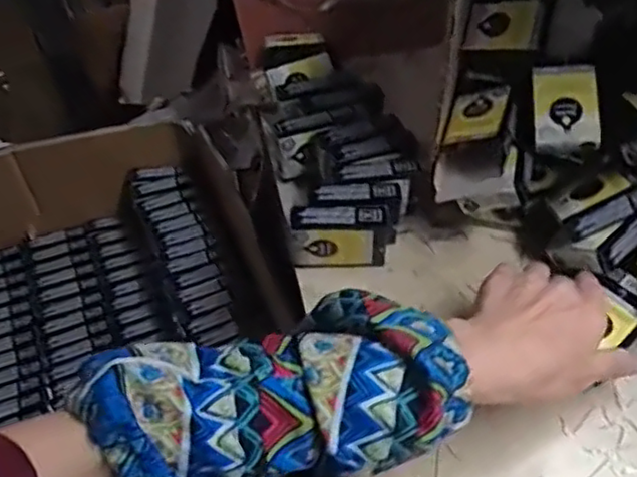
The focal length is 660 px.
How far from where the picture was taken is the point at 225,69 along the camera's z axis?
99.8cm

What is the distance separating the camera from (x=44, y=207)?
2.614ft

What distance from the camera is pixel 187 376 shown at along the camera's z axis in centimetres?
33.1

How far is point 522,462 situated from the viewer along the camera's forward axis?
1.360 ft

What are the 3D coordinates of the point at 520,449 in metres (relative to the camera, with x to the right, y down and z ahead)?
(0.130, 0.136, 0.419)

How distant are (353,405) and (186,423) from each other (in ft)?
0.267

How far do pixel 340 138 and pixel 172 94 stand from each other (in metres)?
0.760

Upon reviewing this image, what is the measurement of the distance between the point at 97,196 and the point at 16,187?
8.8cm

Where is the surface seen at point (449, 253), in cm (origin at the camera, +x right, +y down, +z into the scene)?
(10.8, 1.2, 53.5)

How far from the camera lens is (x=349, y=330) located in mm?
371

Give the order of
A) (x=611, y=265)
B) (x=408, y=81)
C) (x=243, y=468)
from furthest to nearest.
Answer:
1. (x=408, y=81)
2. (x=611, y=265)
3. (x=243, y=468)

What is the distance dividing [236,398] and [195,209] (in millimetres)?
430

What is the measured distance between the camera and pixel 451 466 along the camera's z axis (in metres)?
0.411

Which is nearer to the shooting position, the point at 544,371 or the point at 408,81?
the point at 544,371

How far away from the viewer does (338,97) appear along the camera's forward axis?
57.9 centimetres

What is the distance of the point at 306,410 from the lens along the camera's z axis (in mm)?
335

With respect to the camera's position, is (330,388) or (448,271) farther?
(448,271)

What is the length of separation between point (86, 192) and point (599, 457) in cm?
62.1

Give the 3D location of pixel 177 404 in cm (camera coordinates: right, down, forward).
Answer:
(-6.7, 7.9, 31.3)

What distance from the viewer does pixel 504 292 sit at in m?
0.411

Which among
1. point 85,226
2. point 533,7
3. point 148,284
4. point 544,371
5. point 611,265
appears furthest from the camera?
point 85,226

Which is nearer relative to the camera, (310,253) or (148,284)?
(310,253)

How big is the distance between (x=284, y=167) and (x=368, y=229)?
0.126 metres
